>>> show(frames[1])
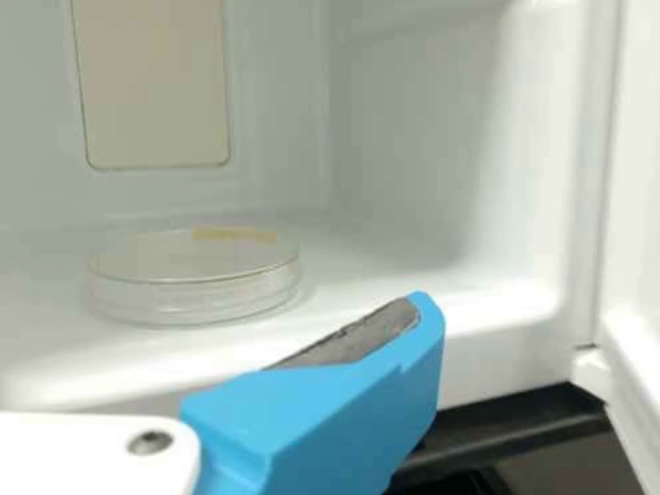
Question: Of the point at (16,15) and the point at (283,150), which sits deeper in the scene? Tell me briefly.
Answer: The point at (283,150) is further.

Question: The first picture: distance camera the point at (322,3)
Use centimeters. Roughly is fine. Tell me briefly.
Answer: It's 46cm away.

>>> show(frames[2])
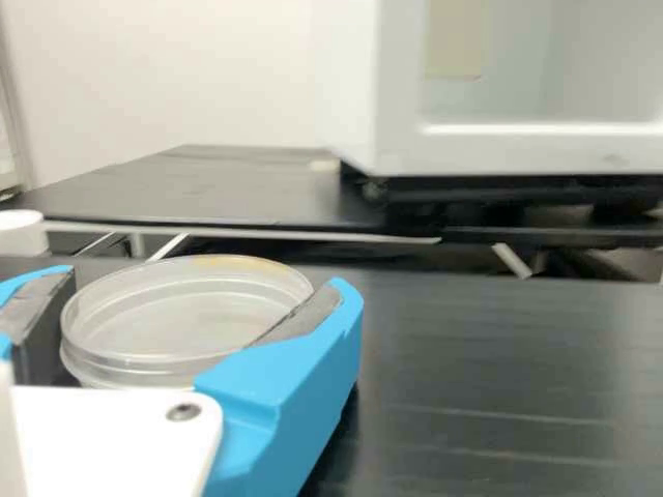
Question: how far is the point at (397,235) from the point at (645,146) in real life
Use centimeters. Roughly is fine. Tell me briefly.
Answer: That's roughly 21cm.

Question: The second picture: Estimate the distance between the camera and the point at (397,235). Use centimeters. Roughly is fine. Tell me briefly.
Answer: Maybe 38cm.

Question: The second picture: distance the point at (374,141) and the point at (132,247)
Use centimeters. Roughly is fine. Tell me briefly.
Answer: The distance is about 22cm.

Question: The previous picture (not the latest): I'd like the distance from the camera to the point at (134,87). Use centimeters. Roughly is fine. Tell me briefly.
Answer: Approximately 44cm.

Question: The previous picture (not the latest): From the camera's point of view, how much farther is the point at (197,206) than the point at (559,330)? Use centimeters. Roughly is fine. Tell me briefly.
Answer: About 22cm further away.

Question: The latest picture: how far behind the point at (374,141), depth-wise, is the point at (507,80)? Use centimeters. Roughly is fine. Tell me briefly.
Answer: My estimate is 27cm.

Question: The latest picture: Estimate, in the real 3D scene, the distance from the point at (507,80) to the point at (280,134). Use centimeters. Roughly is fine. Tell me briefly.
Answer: Best guess: 44cm.

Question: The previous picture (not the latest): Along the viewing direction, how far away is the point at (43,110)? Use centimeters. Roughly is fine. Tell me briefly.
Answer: 43cm.

